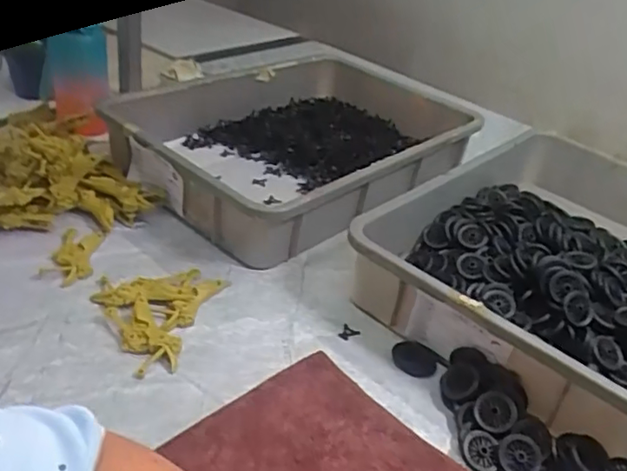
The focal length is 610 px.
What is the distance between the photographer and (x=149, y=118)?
1.031 metres

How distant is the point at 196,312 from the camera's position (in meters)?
0.669

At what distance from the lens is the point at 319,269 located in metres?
0.782

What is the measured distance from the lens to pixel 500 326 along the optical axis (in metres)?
0.568

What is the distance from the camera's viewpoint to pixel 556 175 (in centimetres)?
105.9

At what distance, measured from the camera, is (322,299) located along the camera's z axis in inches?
28.84

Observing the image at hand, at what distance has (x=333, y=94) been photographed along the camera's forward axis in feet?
4.009

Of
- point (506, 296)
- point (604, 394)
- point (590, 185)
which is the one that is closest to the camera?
point (604, 394)

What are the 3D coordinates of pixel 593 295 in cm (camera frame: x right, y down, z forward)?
(32.3, 7.0, 69.9)

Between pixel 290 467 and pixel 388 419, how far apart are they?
0.372 feet

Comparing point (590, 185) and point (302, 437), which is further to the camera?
point (590, 185)

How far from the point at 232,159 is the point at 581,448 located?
2.251ft

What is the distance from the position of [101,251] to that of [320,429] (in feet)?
1.246

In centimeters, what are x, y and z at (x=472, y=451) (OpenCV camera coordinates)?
(14.3, 19.4, 54.6)

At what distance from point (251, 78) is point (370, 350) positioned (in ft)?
2.092

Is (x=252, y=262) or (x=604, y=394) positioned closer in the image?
(x=604, y=394)

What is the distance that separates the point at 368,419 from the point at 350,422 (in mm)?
19

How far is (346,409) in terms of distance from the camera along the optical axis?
0.575m

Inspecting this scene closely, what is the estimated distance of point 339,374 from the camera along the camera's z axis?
2.013ft

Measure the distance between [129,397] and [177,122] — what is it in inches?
23.92

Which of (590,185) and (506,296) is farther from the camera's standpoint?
(590,185)

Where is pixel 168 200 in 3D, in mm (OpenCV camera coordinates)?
(-199, -48, 836)

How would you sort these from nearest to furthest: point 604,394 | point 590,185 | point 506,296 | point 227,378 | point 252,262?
point 604,394
point 227,378
point 506,296
point 252,262
point 590,185
